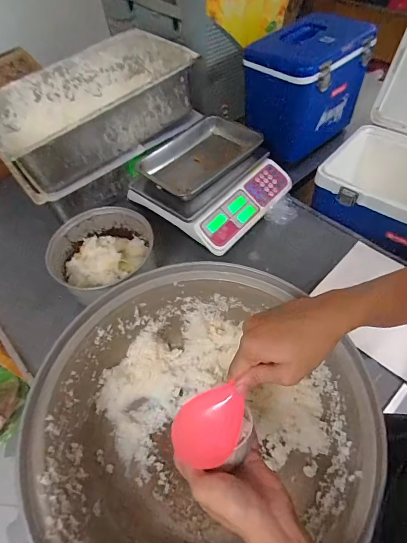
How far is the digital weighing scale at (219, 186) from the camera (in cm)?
91.2
